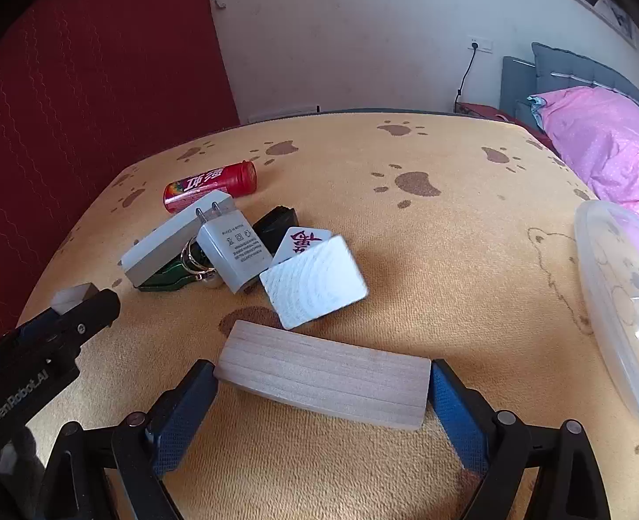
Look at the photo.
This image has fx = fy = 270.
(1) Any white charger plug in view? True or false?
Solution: true
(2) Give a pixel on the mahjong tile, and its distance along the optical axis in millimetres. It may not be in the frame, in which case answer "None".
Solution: <301, 242>, 159 mm
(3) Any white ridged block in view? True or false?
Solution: true
